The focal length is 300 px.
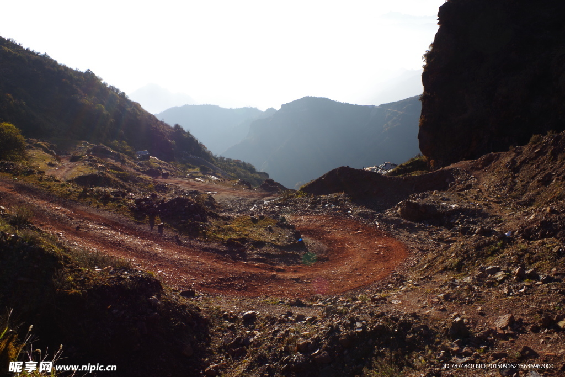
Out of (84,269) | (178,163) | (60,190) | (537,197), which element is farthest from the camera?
(178,163)

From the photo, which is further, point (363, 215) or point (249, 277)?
point (363, 215)

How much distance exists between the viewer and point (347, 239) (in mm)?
13055

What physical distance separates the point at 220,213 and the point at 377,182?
1015 cm

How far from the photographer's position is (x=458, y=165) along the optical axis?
55.5 ft

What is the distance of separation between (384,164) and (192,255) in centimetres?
3025

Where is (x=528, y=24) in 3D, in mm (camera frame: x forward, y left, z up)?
(20734, -17253, 11502)

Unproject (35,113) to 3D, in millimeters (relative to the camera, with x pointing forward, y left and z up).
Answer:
(38625, 32284, 9739)

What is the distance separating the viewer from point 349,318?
484cm

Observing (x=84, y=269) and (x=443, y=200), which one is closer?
(x=84, y=269)

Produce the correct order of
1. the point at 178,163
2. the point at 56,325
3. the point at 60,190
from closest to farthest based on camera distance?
1. the point at 56,325
2. the point at 60,190
3. the point at 178,163

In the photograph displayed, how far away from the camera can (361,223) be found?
14.5 metres

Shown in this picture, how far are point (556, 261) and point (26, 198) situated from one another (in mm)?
16017

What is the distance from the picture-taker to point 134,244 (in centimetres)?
994

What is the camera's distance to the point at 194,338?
5.08 metres

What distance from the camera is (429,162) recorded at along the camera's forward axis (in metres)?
24.6

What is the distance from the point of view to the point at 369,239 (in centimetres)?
1273

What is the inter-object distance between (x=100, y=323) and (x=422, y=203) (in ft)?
44.0

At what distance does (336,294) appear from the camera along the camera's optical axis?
313 inches

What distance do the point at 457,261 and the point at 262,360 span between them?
594 cm

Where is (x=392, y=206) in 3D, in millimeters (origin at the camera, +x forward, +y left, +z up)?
(16562, -6141, -990)

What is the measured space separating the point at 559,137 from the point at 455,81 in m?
12.9

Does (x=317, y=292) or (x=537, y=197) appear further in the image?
(x=537, y=197)
